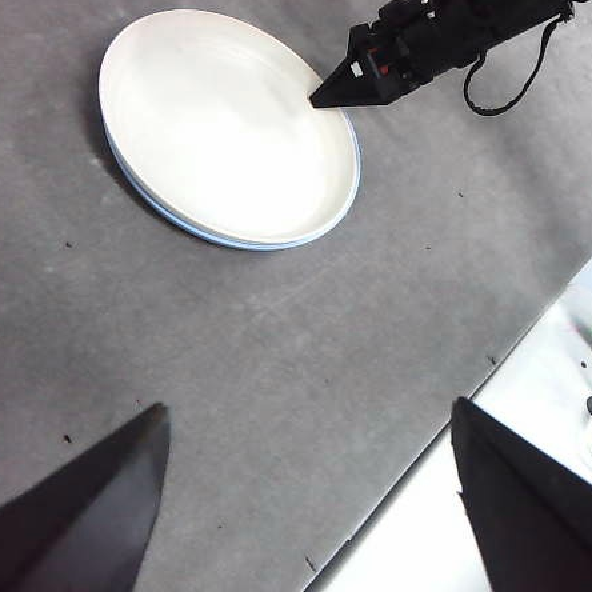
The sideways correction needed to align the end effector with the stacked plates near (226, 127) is 7.0 centimeters left.
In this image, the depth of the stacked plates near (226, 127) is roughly 48.0 centimeters.
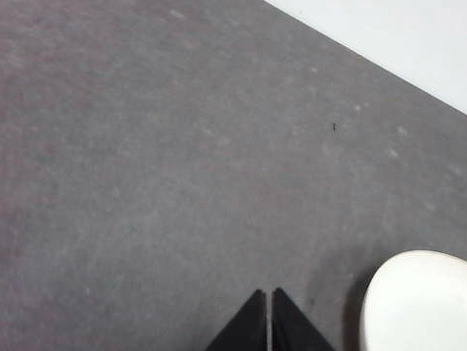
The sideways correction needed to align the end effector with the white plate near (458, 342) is 13.4 centimeters right.
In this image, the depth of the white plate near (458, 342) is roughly 31.9 centimeters.
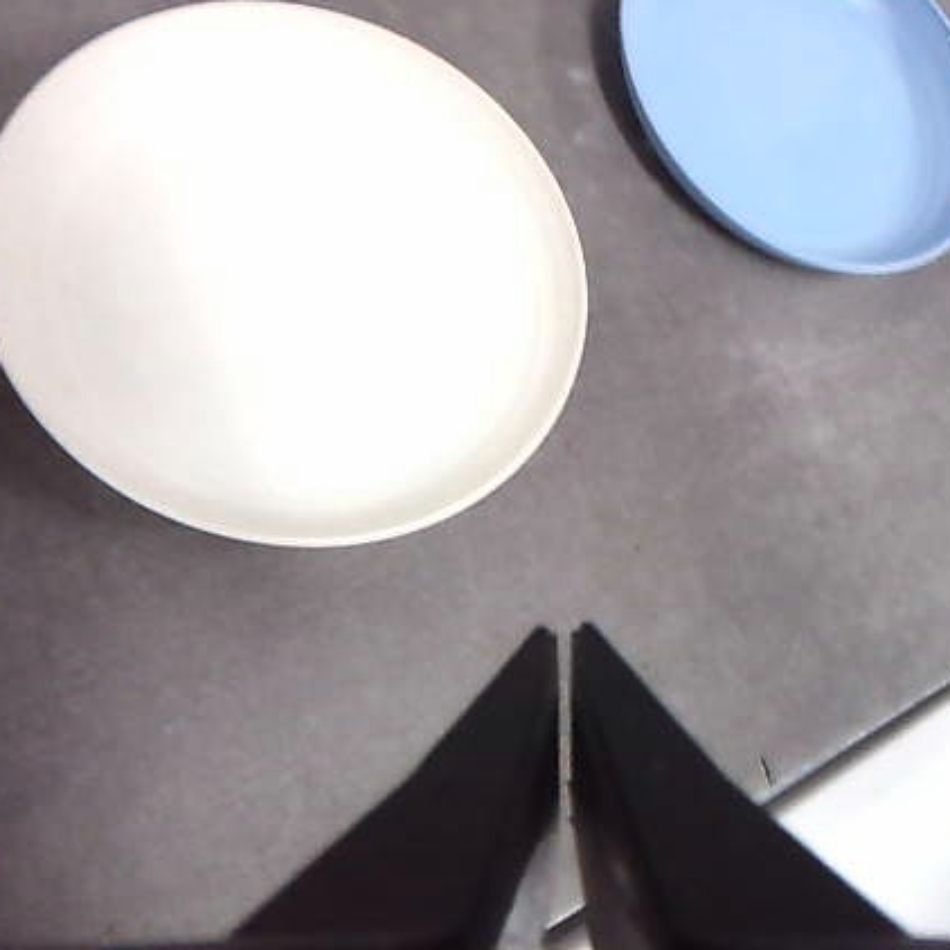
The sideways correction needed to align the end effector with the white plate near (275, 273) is 10.6 centimeters left.
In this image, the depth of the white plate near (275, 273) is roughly 36.9 centimeters.
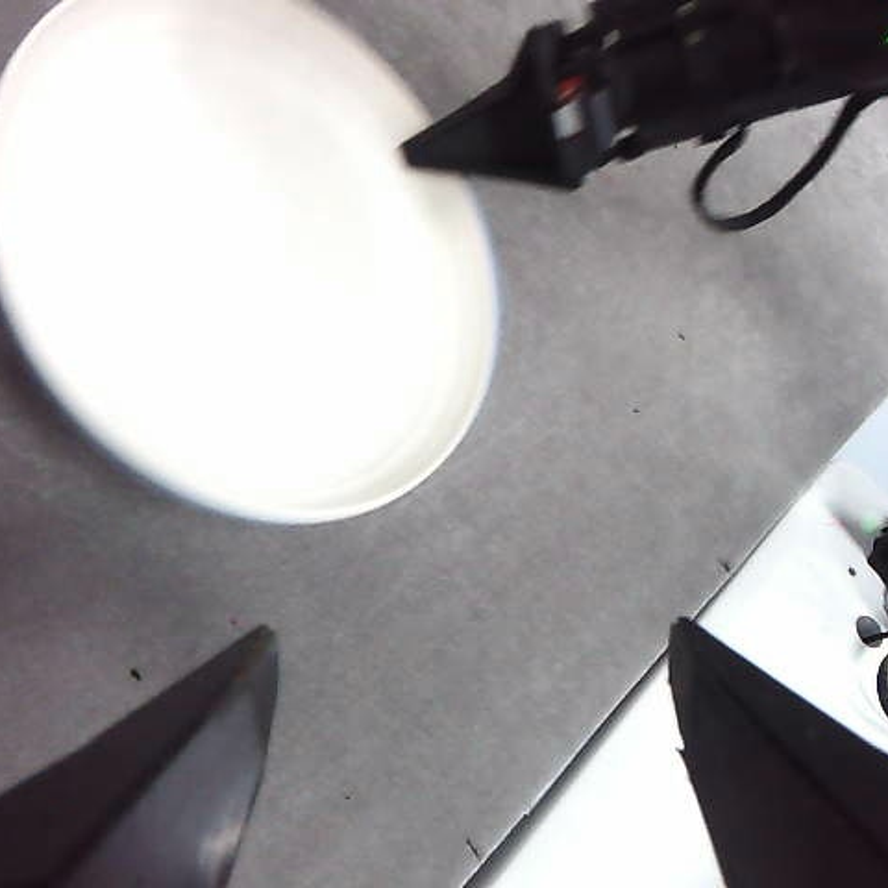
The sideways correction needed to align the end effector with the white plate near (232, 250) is 9.9 centimeters left.
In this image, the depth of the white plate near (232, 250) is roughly 33.9 centimeters.
